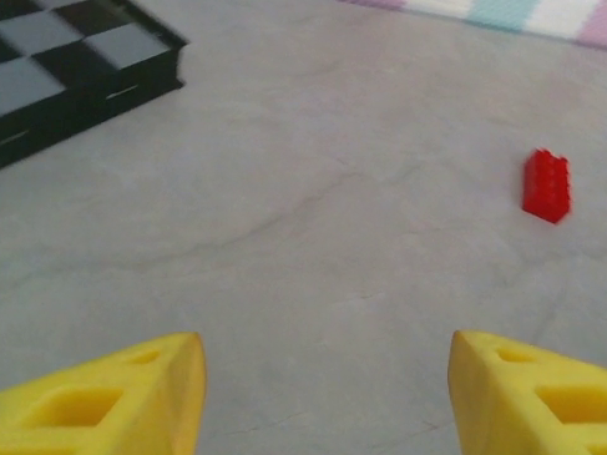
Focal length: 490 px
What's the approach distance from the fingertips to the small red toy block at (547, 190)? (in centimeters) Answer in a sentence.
The approach depth from the fingertips to the small red toy block at (547, 190) is about 27.8 cm.
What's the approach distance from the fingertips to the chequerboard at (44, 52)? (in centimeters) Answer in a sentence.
The approach depth from the fingertips to the chequerboard at (44, 52) is about 24.9 cm.
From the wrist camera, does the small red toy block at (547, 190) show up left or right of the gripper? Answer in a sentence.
To bring the tool in line with the small red toy block at (547, 190), nudge it right.
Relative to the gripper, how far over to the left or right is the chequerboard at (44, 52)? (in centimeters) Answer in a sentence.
Measured left/right from the fingertips, the chequerboard at (44, 52) sits 18.1 cm left.
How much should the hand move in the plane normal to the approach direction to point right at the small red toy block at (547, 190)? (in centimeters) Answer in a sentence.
The sideways and vertical offset from the gripper's axis to the small red toy block at (547, 190) is 18.1 cm right and 11.2 cm down.
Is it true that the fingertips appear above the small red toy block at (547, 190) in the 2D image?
No.
